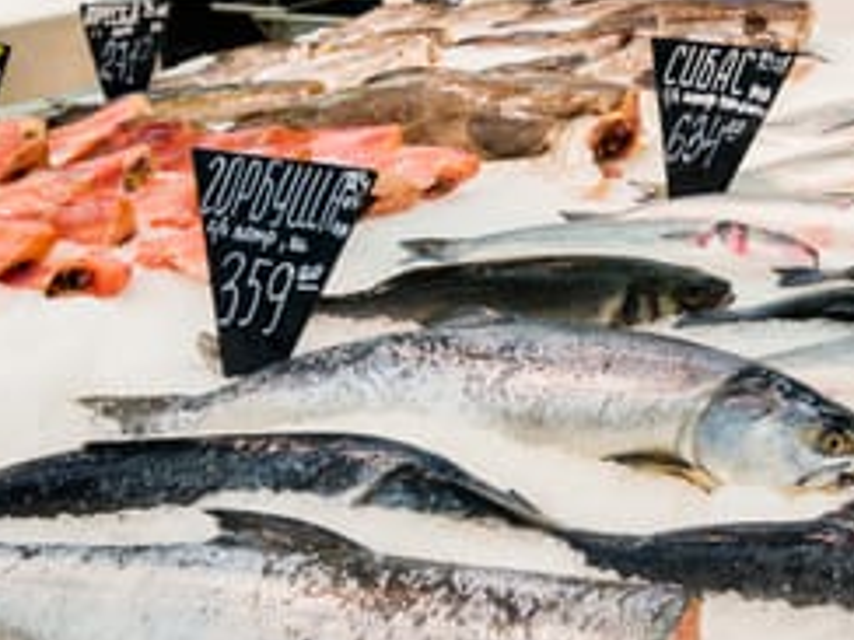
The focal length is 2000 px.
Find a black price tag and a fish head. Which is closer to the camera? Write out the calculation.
Black price tag: pixel (271, 246), depth: about 116.5 cm
Fish head: pixel (789, 435), depth: about 98.1 cm
Depths: 98.1 < 116.5
Answer: fish head
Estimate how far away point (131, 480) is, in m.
0.985
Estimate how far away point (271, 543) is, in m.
0.883
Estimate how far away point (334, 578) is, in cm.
85.9
